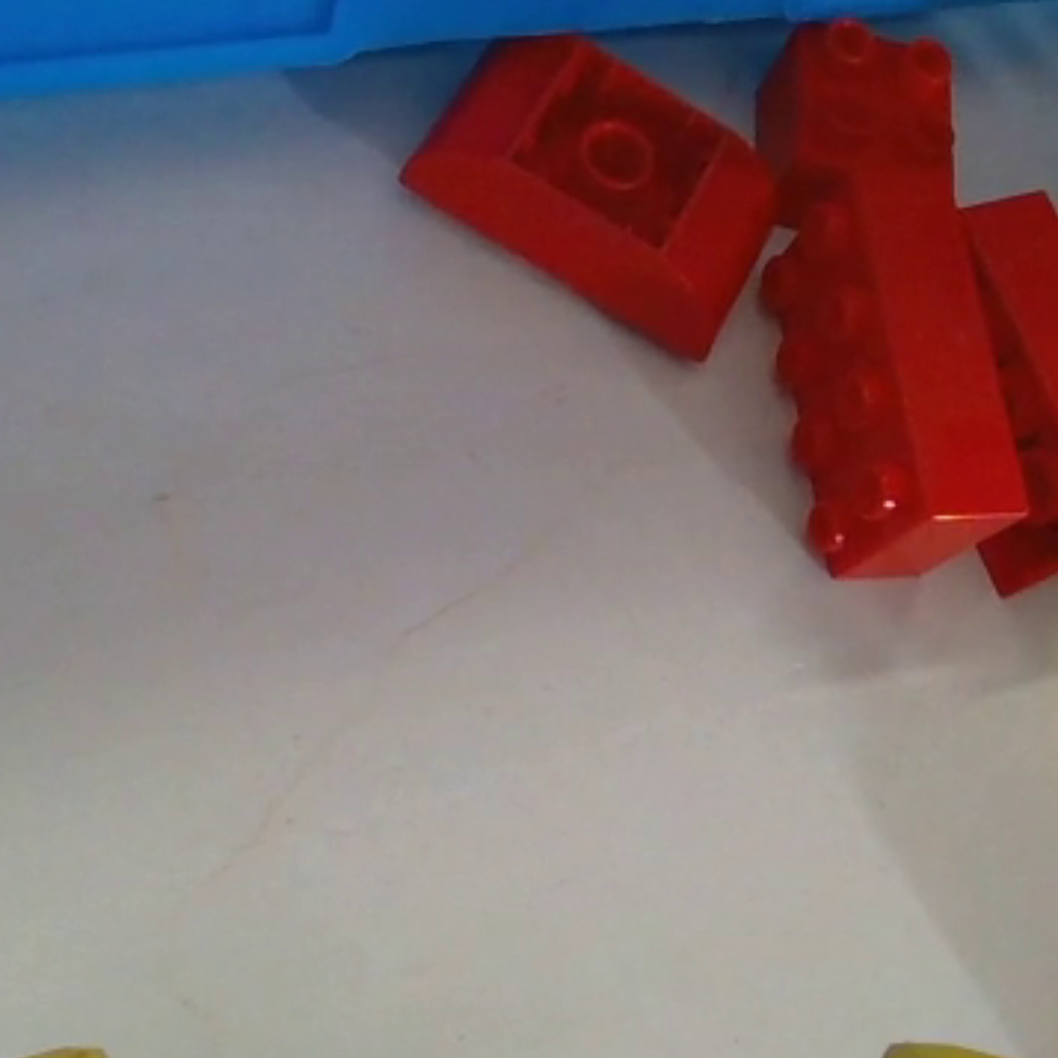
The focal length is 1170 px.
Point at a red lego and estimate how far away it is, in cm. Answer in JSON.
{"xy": [849, 99], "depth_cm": 21.1}
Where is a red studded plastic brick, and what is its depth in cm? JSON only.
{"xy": [579, 164], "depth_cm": 19.5}
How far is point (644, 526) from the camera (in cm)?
20.4
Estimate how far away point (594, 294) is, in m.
0.21
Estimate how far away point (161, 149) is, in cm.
20.1
